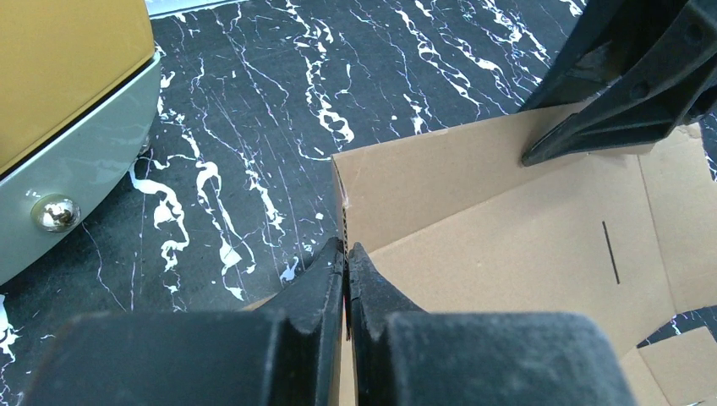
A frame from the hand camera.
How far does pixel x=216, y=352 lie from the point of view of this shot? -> around 3.1 cm
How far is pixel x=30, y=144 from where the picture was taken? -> around 18.4 cm
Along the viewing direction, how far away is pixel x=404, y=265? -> around 21.1 cm
